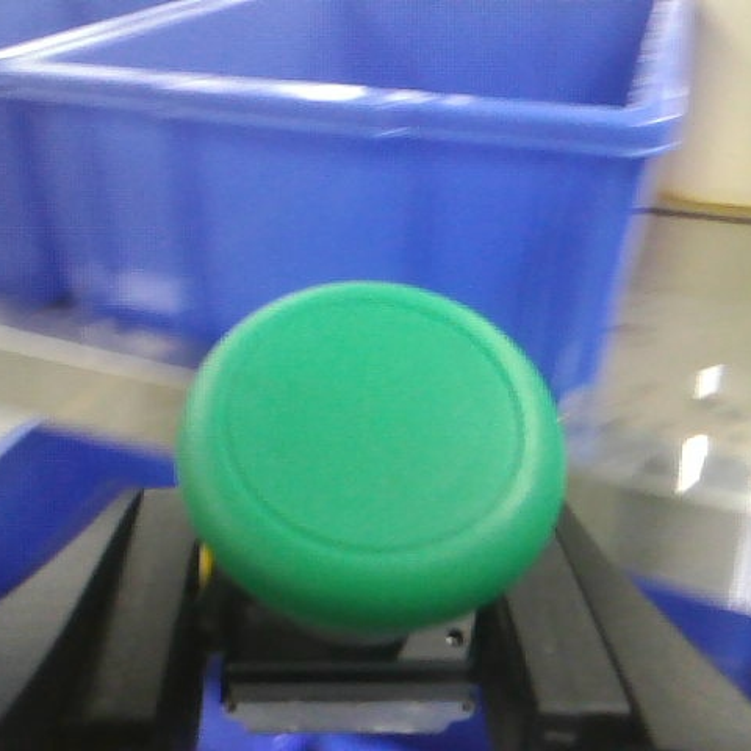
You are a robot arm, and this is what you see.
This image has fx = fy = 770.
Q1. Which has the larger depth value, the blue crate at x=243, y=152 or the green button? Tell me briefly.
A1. I think the blue crate.

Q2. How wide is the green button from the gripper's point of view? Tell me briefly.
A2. About 4.1 centimeters, judging by the image.

